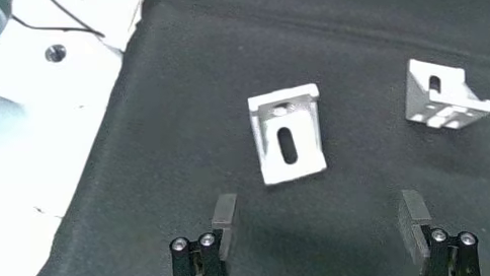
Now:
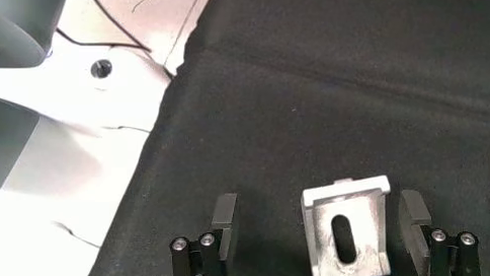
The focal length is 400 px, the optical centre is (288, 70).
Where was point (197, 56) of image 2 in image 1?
[153, 9]
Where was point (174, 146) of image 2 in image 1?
[139, 85]
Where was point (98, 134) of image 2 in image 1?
[59, 114]
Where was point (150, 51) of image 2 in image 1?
[103, 36]
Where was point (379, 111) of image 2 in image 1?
[312, 45]
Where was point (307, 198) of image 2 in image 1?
[252, 104]
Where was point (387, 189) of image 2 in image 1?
[316, 95]
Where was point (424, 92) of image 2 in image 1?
[350, 28]
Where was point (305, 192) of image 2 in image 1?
[250, 99]
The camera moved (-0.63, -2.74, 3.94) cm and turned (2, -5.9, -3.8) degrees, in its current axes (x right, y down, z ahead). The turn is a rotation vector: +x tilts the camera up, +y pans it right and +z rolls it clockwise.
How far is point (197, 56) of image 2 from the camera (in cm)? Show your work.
In image 1: (153, 9)
Lens distortion: small
With the camera's turn undone = (153, 9) rotated by (-2, 5.9, 3.8) degrees = (202, 18)
Disparity in y = 18 − 56 = -38 px
Pixels from centre = 18 − 70 = -52 px
Depth = (focal length × move down − pixels from centre × move ahead) / disparity = (400 × (-2.74) − (-52) × 3.94) / (-38) = (-1096 − (-204.88)) / (-38) = -891.12 / (-38) = 23.5 cm
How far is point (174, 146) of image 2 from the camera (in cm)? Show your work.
In image 1: (139, 85)
Lens distortion: small
With the camera's turn undone = (139, 85) rotated by (-2, 5.9, 3.8) degrees = (183, 90)
Disparity in y = 90 − 146 = -56 px
Pixels from centre = 90 − 70 = 20 px
Depth = (focal length × move down − pixels from centre × move ahead) / disparity = (400 × (-2.74) − 20 × 3.94) / (-56) = (-1096 − 78.8) / (-56) = -1174.8 / (-56) = 21.0 cm
